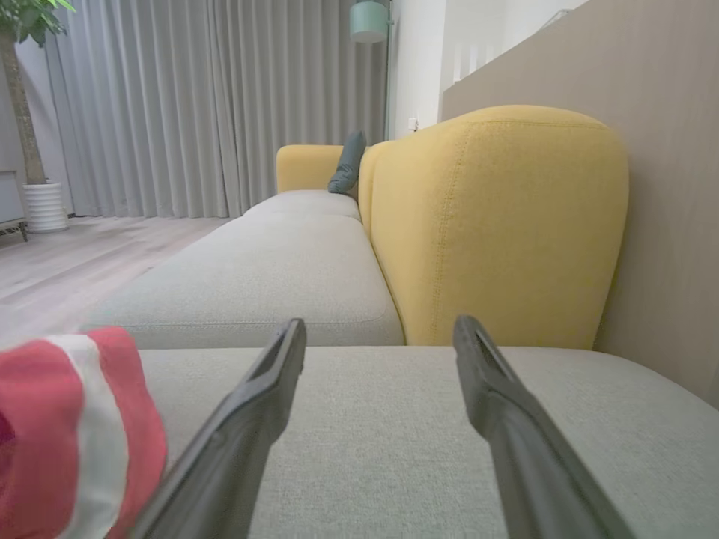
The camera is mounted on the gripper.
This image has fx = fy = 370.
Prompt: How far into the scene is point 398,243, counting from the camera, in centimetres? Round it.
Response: 81 cm from the camera.

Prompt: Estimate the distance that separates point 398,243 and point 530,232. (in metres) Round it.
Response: 0.33 m or so.

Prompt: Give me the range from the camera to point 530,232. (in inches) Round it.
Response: Somewhere near 21 in.

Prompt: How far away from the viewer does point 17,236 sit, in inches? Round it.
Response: That's 111 in.

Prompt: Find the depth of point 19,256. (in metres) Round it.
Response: Approximately 2.29 m.

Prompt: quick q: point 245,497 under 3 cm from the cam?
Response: No

